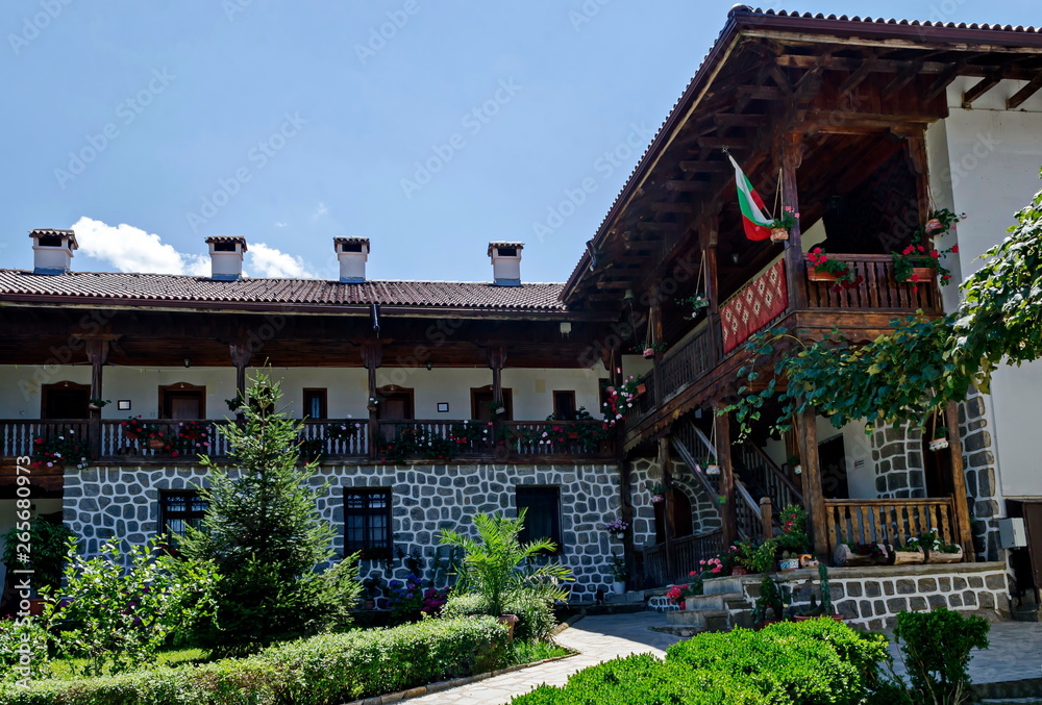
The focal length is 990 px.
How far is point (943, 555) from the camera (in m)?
10.328
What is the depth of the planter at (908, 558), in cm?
1024.2
